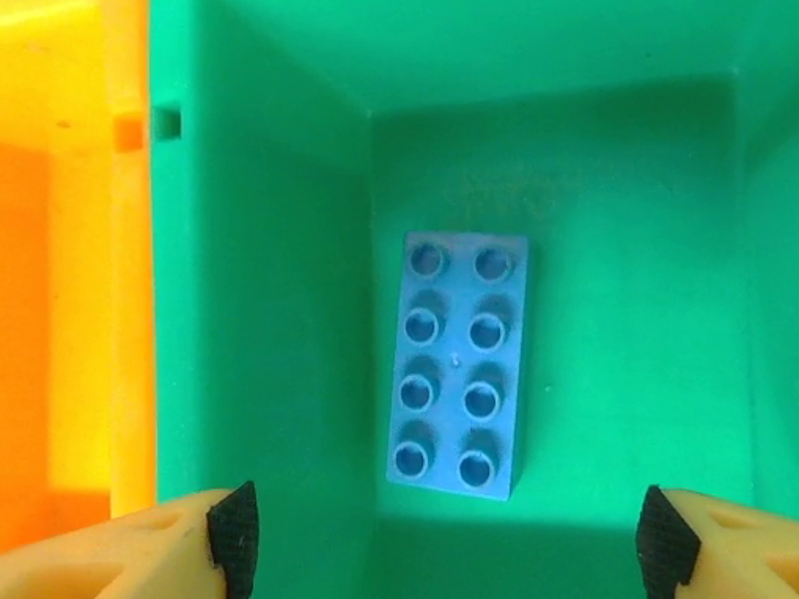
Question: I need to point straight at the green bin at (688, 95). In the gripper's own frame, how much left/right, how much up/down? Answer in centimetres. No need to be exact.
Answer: right: 6 cm, up: 5 cm

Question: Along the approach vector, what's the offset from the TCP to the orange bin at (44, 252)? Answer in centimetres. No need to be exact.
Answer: about 13 cm

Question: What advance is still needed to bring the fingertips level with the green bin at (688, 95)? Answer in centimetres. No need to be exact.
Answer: about 9 cm

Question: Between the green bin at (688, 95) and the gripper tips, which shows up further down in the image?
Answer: the gripper tips

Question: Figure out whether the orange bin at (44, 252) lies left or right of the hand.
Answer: left

